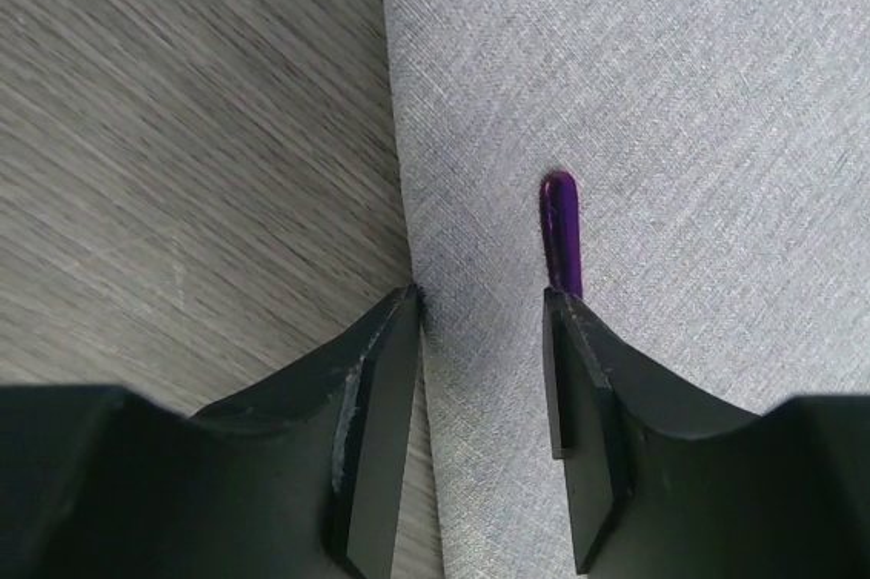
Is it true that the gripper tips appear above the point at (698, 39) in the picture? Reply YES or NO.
NO
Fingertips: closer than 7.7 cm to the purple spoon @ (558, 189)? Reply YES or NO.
YES
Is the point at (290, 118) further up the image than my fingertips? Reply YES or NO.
YES
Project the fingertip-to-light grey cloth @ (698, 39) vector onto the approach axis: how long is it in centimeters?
7.5 cm
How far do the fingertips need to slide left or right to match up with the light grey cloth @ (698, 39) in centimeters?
right 6.2 cm
